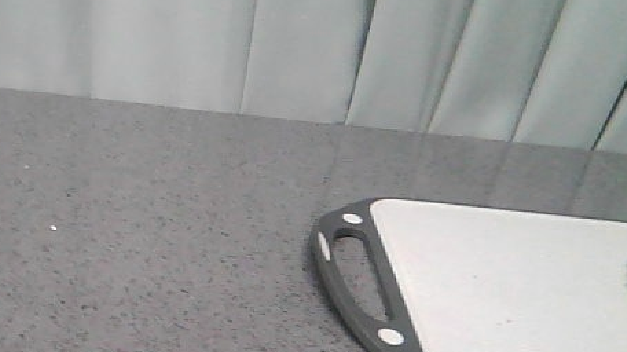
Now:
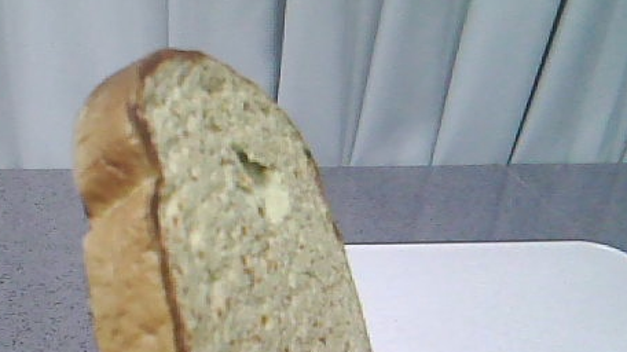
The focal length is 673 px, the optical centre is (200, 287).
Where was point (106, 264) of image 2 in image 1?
moved
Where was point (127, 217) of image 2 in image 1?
moved
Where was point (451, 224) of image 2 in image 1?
[532, 198]
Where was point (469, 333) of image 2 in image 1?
[552, 298]
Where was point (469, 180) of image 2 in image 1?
[552, 161]
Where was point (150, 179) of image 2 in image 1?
out of view
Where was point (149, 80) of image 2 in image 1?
moved
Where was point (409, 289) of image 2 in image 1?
[488, 250]
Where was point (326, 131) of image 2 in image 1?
[408, 93]
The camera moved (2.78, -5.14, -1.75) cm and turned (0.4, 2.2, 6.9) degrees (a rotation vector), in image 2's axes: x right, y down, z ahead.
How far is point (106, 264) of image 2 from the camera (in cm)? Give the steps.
Match in image 1: it moved, so can't triangulate
Depth ≈ 12.7 cm
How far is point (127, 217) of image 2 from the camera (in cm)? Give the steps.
Match in image 1: it moved, so can't triangulate
Depth ≈ 12.7 cm
